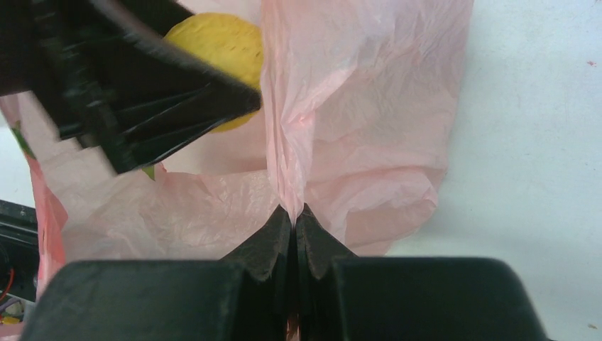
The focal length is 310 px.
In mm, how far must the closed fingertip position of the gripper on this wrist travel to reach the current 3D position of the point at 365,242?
134

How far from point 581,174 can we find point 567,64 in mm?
92

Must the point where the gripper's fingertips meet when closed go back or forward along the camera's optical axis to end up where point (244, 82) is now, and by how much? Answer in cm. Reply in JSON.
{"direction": "forward", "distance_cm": 2.2}

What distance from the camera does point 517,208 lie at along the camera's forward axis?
0.851 feet

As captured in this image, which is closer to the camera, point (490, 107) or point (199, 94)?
point (199, 94)

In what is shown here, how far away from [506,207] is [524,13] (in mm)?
168

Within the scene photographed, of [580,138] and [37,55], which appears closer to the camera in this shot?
[37,55]

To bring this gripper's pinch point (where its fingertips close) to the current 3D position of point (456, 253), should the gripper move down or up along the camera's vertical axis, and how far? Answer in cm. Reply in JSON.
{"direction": "down", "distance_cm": 5.6}

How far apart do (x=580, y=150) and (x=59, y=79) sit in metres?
0.35

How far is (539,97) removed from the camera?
0.845 feet

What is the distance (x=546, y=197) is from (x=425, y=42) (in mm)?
165

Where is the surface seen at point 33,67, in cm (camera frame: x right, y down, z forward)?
(-11.0, -4.2, 12.5)

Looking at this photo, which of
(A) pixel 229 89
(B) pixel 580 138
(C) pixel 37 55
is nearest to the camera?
(C) pixel 37 55

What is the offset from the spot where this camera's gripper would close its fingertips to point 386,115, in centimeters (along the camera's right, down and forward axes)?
(7.8, -6.5, 11.2)

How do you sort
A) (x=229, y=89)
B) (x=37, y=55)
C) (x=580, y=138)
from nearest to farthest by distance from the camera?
(x=37, y=55)
(x=229, y=89)
(x=580, y=138)

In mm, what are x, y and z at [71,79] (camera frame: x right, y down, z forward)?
(-92, -37, 123)

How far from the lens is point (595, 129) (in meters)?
0.25

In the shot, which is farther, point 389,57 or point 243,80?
point 389,57

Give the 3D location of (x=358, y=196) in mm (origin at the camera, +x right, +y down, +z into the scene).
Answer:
(47, 20, 240)

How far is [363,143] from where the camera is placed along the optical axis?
25.3 centimetres

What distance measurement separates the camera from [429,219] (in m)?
0.28

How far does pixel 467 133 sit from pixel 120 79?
26.7 centimetres

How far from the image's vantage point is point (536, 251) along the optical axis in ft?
0.83

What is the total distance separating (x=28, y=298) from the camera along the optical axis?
0.41 meters

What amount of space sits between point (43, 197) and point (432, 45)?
31.2 centimetres

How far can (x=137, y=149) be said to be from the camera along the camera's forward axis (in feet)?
0.49

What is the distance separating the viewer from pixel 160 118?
0.15m
